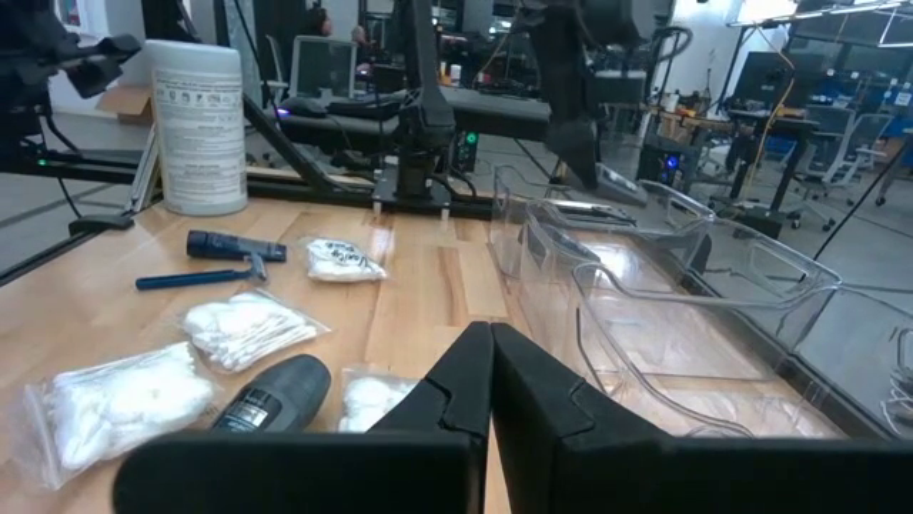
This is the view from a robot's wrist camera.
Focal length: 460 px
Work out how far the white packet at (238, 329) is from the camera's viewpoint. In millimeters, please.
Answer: Depth: 362 millimeters.
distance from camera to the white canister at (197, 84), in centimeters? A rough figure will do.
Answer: The camera is 55 centimeters from the white canister at (197, 84).
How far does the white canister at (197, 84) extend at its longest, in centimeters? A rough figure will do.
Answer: Probably 21 centimeters.
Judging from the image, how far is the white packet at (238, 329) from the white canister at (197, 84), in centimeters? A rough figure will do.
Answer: Roughly 36 centimeters.
